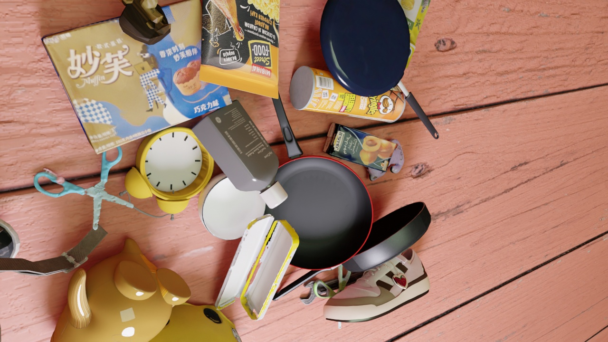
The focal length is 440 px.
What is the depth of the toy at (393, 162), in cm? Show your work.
Edge pixels: (400, 144), (370, 180)
Physical size parallel to the image plane ≈ 9.9 cm
Size in the image = sqrt((400 - 370)^2 + (180 - 144)^2) = 47 px
Depth = focal length * physical size / size in the image = 440 * 9.9 / 47 = 92.7 cm
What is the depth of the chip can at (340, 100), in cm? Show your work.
Edge pixels: (289, 85), (404, 110)
Physical size parallel to the image plane ≈ 21.5 cm
Size in the image = sqrt((404 - 289)^2 + (110 - 85)^2) = 118 px
Depth = focal length * physical size / size in the image = 440 * 21.5 / 118 = 80.2 cm
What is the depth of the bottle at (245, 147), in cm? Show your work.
Edge pixels: (212, 112), (280, 204)
Physical size parallel to the image plane ≈ 18.0 cm
Size in the image = sqrt((280 - 212)^2 + (204 - 112)^2) = 114 px
Depth = focal length * physical size / size in the image = 440 * 18.0 / 114 = 69.5 cm
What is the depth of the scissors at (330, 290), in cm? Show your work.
Edge pixels: (315, 295), (350, 271)
Physical size parallel to the image plane ≈ 9.3 cm
Size in the image = sqrt((350 - 315)^2 + (295 - 271)^2) = 42 px
Depth = focal length * physical size / size in the image = 440 * 9.3 / 42 = 97.4 cm
